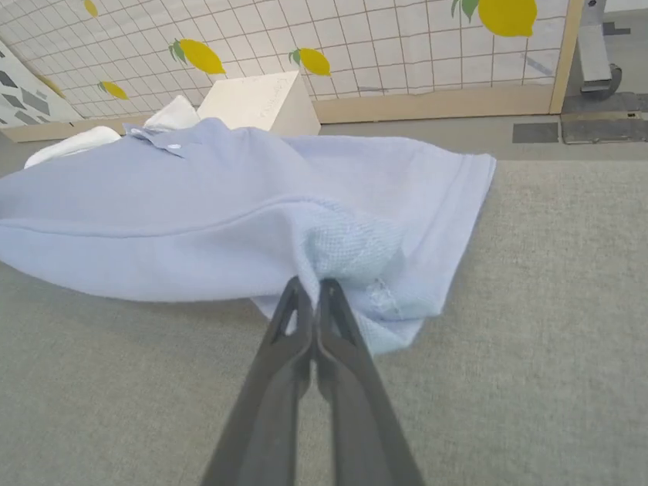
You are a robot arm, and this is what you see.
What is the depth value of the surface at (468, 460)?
156 mm

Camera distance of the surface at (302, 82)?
799 mm

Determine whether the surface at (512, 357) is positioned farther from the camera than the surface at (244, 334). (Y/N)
N

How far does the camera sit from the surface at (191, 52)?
816 mm

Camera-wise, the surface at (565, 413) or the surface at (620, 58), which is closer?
the surface at (565, 413)

